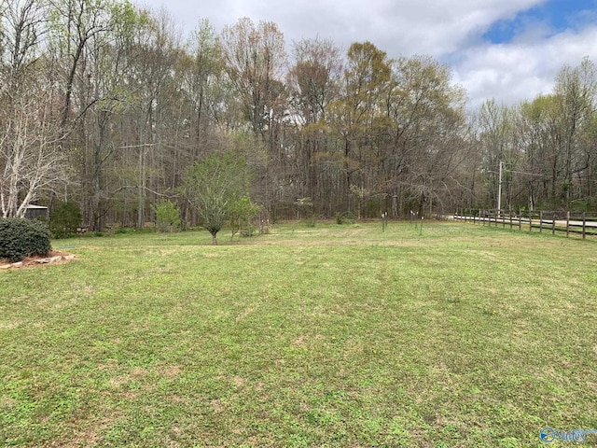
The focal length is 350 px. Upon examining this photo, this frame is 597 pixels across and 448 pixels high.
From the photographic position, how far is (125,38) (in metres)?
19.6

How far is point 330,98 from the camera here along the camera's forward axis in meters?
29.9

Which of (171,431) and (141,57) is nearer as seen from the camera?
(171,431)

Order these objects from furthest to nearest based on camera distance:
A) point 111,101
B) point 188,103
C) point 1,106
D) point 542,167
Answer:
point 542,167
point 188,103
point 111,101
point 1,106

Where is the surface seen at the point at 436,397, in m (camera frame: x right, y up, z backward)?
(0.98, -1.23, -2.45)

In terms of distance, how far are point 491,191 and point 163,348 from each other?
140 feet

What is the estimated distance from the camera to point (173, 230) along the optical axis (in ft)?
65.1

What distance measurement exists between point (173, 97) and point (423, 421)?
25.6 meters

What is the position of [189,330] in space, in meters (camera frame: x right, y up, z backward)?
(-1.13, -1.11, -3.61)

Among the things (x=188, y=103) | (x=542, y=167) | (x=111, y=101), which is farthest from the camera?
(x=542, y=167)

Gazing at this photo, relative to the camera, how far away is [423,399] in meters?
2.42

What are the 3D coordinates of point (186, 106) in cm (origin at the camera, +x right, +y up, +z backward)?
(-807, 840, -2484)

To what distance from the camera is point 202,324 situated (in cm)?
380

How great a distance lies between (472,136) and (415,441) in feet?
120

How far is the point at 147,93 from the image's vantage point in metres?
20.9

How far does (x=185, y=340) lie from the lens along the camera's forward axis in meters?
3.37

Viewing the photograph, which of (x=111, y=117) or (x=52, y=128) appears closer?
(x=52, y=128)

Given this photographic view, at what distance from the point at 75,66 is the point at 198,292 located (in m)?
17.3

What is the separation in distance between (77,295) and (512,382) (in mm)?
5104

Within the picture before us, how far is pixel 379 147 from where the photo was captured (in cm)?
3002

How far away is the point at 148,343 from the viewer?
328 cm

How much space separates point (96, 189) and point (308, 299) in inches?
707

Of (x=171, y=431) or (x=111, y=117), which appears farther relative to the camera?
(x=111, y=117)
